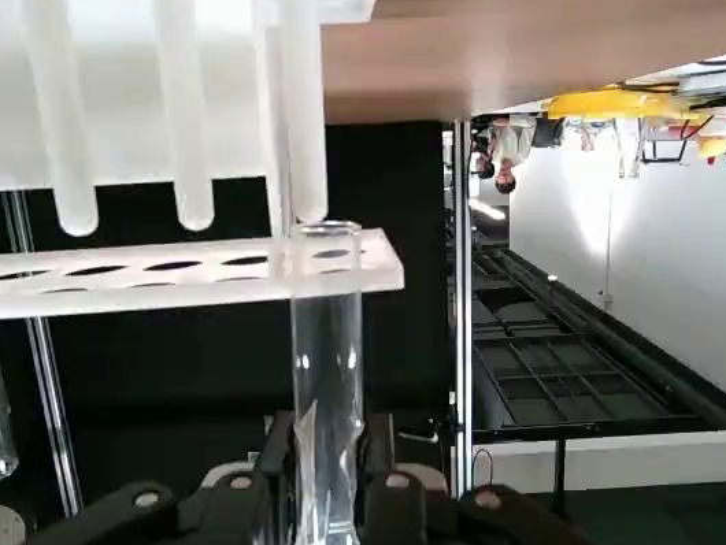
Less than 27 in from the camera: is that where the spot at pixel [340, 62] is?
Yes.
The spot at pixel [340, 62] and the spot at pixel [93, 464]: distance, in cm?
161.1 cm.
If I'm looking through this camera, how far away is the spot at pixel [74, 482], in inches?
61.7 in.
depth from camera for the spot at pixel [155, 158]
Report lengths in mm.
168 mm.
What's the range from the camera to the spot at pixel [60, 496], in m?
1.569 m.
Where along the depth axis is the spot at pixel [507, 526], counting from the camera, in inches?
3.7 in.
